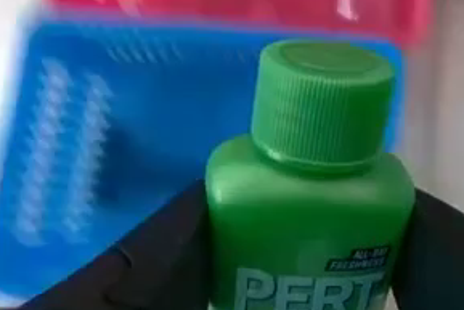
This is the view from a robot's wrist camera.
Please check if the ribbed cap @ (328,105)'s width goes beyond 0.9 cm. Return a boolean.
True
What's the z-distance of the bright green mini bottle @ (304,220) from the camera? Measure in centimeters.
8.2 cm.
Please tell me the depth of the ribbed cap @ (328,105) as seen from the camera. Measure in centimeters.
8.0 cm.
